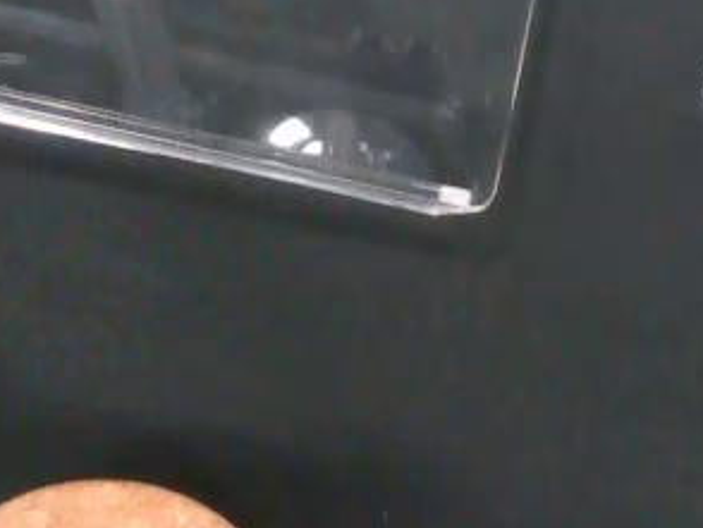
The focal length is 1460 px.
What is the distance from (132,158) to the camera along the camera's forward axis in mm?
325

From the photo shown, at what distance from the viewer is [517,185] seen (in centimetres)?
32.7

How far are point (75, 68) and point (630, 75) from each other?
0.125 metres

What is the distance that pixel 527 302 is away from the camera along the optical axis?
1.053 feet

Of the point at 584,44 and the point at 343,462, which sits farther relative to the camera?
the point at 584,44

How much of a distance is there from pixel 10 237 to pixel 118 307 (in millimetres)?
27

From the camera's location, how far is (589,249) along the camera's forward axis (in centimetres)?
32.4

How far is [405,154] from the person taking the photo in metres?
0.327

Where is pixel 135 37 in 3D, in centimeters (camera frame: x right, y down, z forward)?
(-4.8, -5.1, 33.0)

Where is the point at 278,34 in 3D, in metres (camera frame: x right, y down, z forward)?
(-0.017, -0.052, 0.331)

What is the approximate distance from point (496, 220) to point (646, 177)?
3.7 centimetres

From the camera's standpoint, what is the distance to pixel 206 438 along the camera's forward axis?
0.312 m

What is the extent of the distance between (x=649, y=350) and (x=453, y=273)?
0.153 feet

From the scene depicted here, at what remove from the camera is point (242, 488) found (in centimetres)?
31.0

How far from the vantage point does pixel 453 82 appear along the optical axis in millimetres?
331

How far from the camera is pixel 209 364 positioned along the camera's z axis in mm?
316

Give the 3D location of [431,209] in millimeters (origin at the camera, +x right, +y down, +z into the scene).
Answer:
(18, -12, 324)

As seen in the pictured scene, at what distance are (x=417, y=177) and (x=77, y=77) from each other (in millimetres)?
78

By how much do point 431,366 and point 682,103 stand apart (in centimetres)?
8.5
